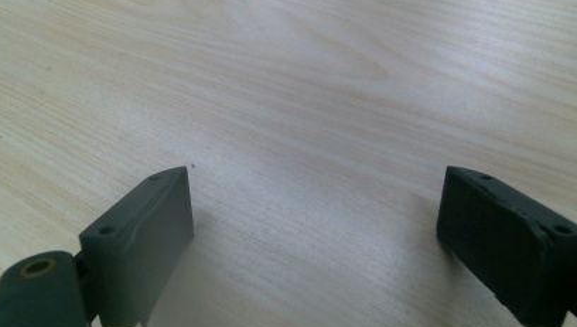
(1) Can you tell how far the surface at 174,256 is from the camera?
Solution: 8.2 centimetres
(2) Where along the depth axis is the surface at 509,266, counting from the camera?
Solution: 6.2 centimetres
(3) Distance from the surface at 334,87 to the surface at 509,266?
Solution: 9.2 centimetres
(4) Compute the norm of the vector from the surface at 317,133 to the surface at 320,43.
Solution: 5.1 centimetres
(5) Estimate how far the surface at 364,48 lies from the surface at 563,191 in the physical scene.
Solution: 9.5 centimetres
